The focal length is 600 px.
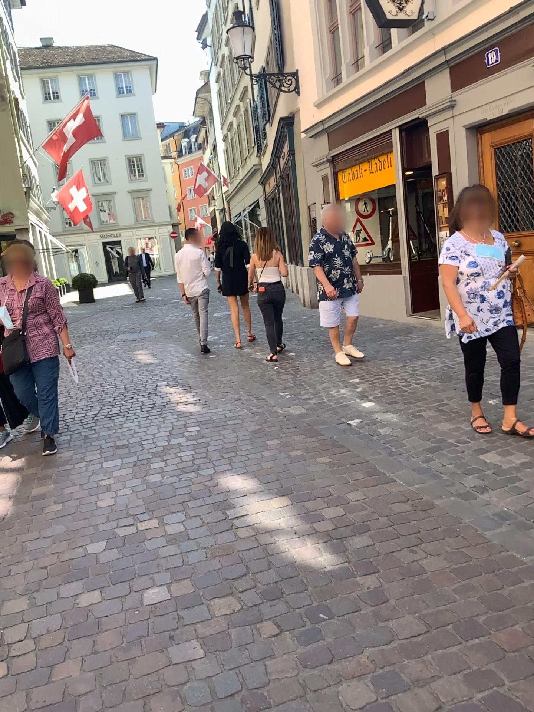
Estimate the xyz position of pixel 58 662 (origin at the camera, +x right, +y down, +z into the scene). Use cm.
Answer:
(-72, 106, 204)

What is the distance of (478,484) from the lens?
3131mm

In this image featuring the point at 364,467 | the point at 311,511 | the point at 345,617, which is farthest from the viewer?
the point at 364,467

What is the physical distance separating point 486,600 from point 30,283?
3576 mm

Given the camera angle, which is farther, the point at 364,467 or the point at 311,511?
the point at 364,467

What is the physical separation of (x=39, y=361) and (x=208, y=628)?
111 inches

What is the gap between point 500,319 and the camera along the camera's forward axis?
3.68 m

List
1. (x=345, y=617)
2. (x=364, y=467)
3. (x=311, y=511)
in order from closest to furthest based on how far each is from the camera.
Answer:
(x=345, y=617) < (x=311, y=511) < (x=364, y=467)

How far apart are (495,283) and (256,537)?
6.93ft

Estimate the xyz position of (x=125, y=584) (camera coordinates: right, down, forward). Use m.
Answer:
(-0.59, 0.95, 2.47)

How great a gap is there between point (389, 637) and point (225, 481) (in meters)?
1.64

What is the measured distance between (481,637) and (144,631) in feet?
3.82

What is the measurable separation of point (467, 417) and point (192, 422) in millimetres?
2101

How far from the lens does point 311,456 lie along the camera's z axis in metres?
3.81

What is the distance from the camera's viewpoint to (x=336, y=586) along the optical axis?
2316mm

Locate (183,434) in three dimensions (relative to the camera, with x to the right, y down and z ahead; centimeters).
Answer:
(-64, 60, 450)

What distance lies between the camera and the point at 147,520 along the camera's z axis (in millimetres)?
3045

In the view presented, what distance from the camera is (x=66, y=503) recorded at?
3363 mm

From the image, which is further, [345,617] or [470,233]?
[470,233]

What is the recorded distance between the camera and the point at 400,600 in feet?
7.18

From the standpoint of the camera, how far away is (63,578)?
2.56 metres

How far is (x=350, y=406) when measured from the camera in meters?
4.84
